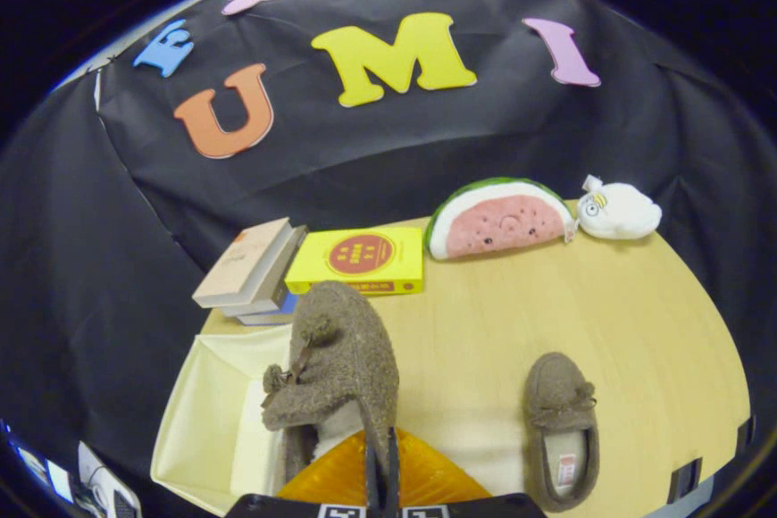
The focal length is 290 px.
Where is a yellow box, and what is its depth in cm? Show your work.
Position in the image: (371, 259)
Edges: (291, 264), (423, 259)
Span in pixels = √((423 - 291)² + (264 - 259)²) = 132 px
True span ≈ 26.4 cm
Distance = focal length × true span / span in pixels = 290 × 26.4 / 132 = 58.0 cm
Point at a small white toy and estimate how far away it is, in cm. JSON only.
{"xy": [618, 213], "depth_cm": 42.3}
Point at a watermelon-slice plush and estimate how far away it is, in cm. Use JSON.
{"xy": [503, 214], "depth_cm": 48.8}
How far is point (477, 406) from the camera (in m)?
0.344
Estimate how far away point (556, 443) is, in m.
0.230
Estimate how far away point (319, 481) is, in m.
0.081
